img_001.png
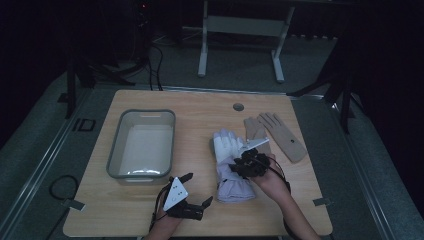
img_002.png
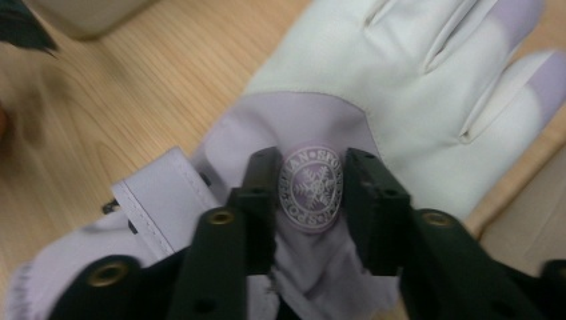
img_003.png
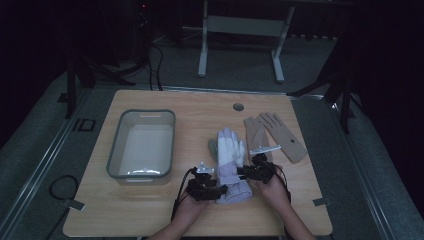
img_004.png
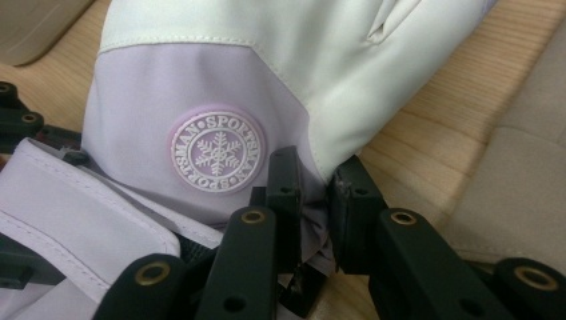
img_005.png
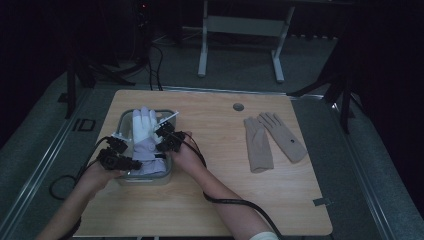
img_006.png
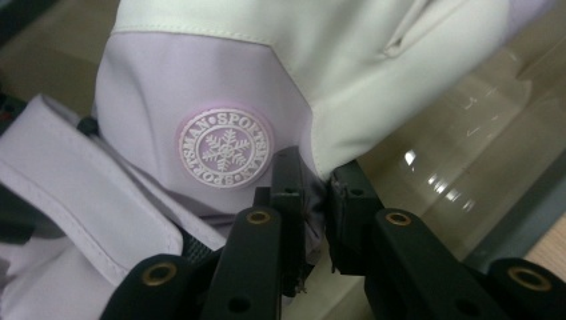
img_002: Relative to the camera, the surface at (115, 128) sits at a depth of one hundred ninety-three millimetres.
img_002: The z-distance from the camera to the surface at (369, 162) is eighty-nine millimetres.
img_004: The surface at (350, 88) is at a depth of eighty-two millimetres.
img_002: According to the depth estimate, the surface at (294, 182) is ninety-six millimetres from the camera.
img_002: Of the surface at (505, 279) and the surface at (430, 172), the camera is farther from the surface at (430, 172).
